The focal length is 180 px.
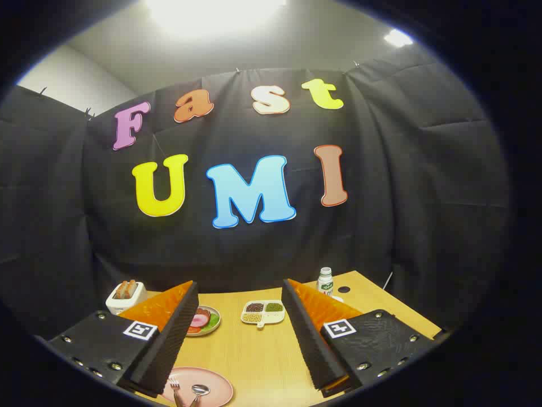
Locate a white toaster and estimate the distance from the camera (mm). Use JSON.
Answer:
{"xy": [126, 295], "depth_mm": 425}

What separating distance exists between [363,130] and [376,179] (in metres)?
0.344

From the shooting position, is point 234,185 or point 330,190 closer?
point 234,185

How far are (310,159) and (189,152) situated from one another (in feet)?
1.986

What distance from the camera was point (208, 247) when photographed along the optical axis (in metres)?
0.800

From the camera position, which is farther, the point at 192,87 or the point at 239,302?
the point at 192,87

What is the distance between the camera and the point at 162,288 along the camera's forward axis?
0.758 m

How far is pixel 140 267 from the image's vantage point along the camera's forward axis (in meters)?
0.750

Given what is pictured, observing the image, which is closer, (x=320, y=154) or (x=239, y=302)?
(x=239, y=302)

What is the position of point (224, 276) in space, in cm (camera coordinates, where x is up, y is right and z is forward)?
(-39.9, -21.3, 80.1)

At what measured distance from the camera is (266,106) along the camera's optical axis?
3.020ft

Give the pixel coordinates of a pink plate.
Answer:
(215, 384)

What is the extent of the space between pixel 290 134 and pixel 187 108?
1.966ft

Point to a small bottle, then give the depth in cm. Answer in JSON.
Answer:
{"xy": [326, 280], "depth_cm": 58.7}

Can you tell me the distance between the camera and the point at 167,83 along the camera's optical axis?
3.875ft

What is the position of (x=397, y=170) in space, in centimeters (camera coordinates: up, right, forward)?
(20.8, 69.6, 81.8)

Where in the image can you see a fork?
[175, 385]

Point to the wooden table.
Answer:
(260,350)

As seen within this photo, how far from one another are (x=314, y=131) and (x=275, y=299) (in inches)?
38.54

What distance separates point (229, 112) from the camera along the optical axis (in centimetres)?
86.7

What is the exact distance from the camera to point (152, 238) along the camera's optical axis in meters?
0.769

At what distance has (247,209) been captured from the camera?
828 millimetres
